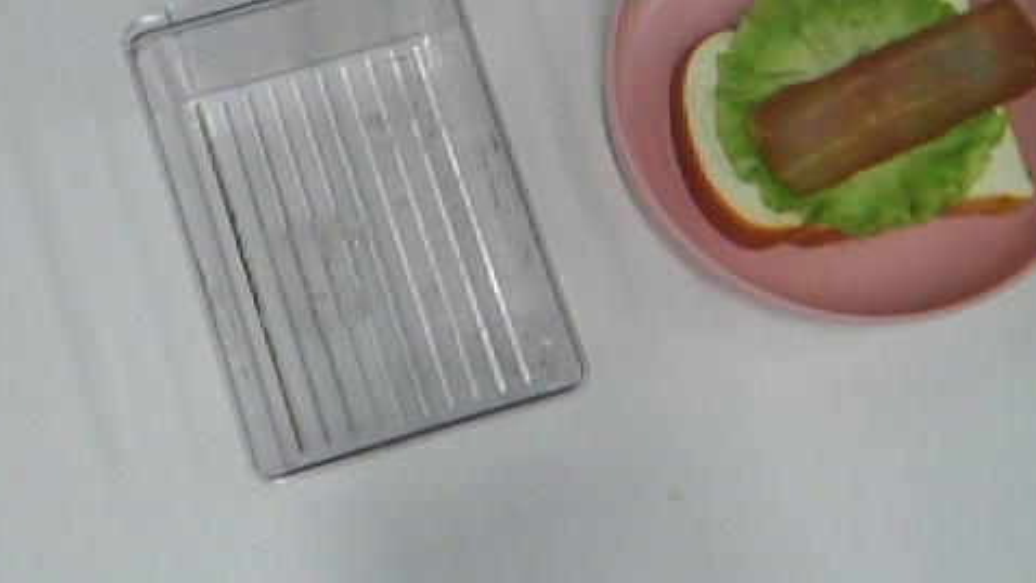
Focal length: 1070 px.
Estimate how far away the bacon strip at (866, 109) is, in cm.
44.7
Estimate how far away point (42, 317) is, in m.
0.451
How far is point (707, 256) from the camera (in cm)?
43.2
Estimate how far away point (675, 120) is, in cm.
45.7
